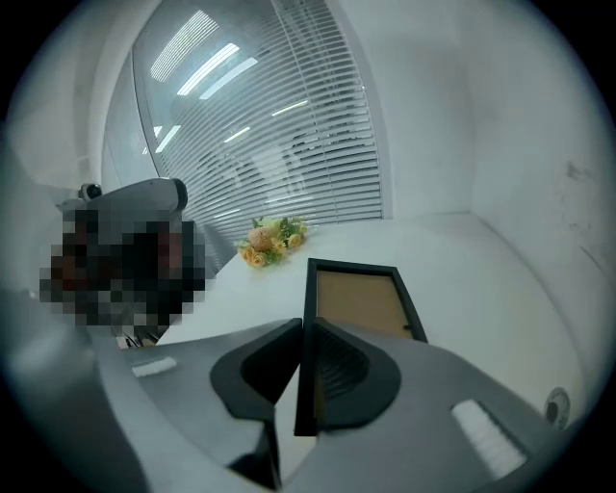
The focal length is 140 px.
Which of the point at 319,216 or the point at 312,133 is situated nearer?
the point at 312,133

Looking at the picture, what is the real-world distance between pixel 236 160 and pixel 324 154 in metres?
0.347

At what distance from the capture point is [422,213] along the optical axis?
39.3cm

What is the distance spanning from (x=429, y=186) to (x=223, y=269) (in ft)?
2.319

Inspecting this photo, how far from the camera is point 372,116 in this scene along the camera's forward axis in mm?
295

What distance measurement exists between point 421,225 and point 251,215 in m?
0.640

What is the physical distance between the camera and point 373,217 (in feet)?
1.564

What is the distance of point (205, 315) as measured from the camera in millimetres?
283

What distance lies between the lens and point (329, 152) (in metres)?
0.407

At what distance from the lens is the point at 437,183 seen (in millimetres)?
330

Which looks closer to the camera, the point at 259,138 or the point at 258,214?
the point at 259,138

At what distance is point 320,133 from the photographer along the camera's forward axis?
0.380m

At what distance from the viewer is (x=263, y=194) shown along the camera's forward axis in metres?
0.549

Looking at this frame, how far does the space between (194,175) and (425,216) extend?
988mm

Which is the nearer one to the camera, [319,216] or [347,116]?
[347,116]

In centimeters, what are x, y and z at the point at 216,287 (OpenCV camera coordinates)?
(-26.3, 12.2, 37.0)

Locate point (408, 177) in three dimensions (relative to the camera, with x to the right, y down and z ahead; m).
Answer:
(0.295, -0.197, 0.353)

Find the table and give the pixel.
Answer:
(481,259)
